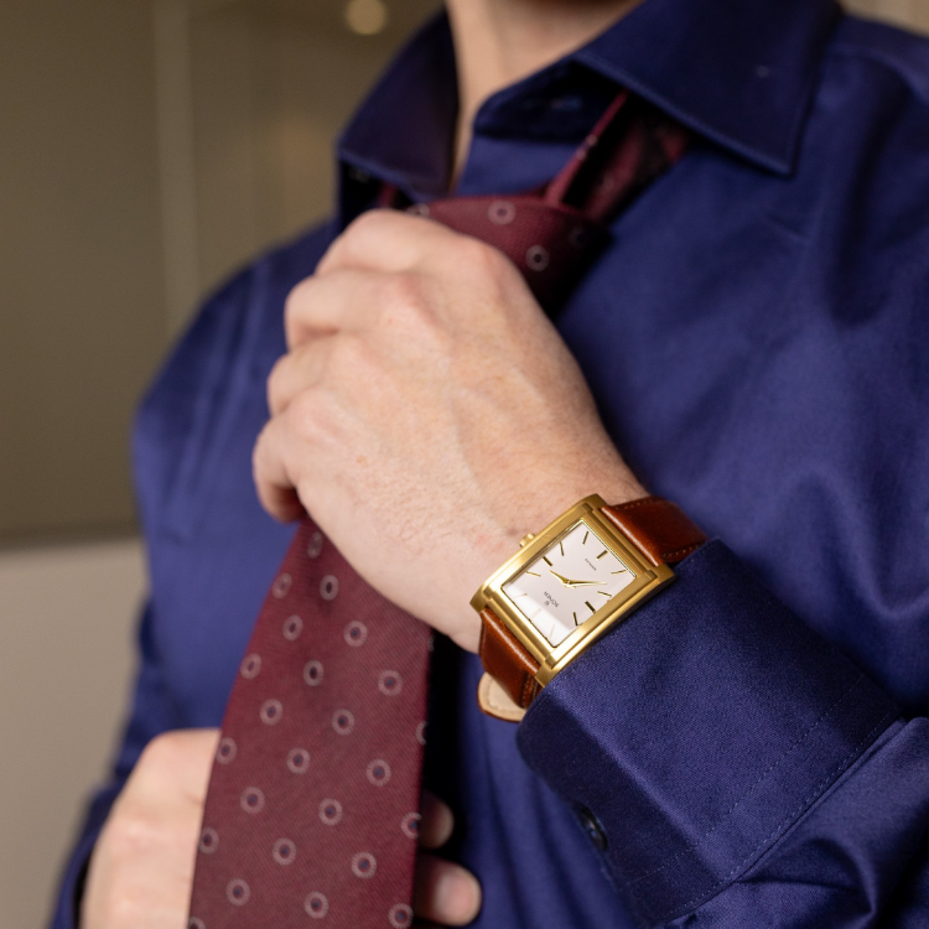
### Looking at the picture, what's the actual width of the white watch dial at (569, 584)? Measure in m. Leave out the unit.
0.017

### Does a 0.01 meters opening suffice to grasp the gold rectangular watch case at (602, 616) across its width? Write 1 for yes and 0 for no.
0

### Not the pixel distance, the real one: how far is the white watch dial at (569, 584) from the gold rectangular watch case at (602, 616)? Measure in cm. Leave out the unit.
1.0

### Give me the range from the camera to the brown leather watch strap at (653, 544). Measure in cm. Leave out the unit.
27.5

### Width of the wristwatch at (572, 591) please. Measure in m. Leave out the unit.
0.027

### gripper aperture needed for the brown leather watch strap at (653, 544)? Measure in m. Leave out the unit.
0.017

